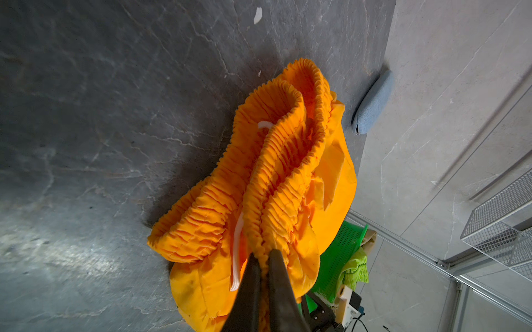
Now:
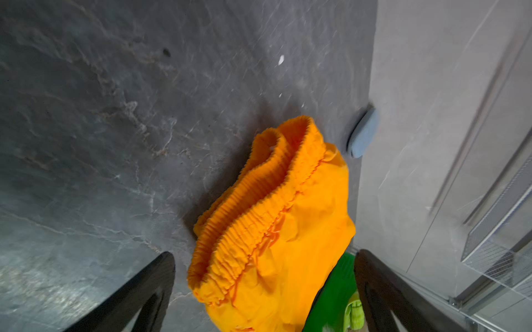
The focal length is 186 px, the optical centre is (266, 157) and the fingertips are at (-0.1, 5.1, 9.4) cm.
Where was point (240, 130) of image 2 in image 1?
[194, 135]
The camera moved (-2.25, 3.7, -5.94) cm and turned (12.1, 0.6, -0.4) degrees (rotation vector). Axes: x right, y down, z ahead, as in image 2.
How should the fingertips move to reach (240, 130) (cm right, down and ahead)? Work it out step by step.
Match in image 1: (194, 135)
Lens distortion: small
With the camera's turn undone = (194, 135) rotated by (-12.1, -0.6, 0.4) degrees = (192, 174)
Parallax in x = 192 − 240 = -48 px
Pixels from centre = 192 − 266 = -74 px
Depth = (focal length × move right − pixels from centre × move ahead) / parallax = (186 × (-2.25) − (-74) × (-5.94)) / (-48) = (-418.5 − 439.56) / (-48) = -858.06 / (-48) = 17.9 cm
Right of the camera = (x − centre x) × depth / focal length = (240 − 266) × 17.9 / 186 = -2.5 cm
Down from the camera = (y − centre y) × depth / focal length = (130 − 157) × 17.9 / 186 = -2.6 cm
Offset = (right, down, depth) − fingertips = (-2.5, -2.6, 17.9) − (-0.1, 5.1, 9.4) = (-2.4, -7.7, 8.5) cm
Between the fingers? no
